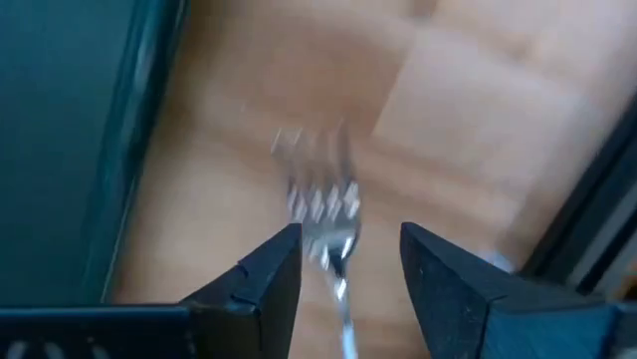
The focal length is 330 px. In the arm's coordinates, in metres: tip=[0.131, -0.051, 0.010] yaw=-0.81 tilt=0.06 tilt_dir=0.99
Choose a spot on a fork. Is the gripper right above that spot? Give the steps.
Fork: pixel (323, 203)
Going straight down, the gripper lands at: (351, 213)
Gap right in the picture ≈ -0.011 m
Gap up in the picture ≈ 0.004 m
Picture right, in the arm's axes = (cos(yaw), sin(yaw)) = (cos(-0.81), sin(-0.81)) = (0.689, -0.724)
Picture up, in the arm's axes = (-sin(yaw), cos(yaw)) = (0.724, 0.689)
Move = gap right × picture right + gap up × picture up = -0.011 × (0.689, -0.724) + 0.004 × (0.724, 0.689) = (-0.005, 0.011) m
Goal = tip + move = (0.131, -0.051) + (-0.005, 0.011) = (0.126, -0.040) m
Distance to move = √((-0.005)² + 0.011²) = 0.012 m
Lined up (within 0.02 m)? 0.012 < 0.02, so yes
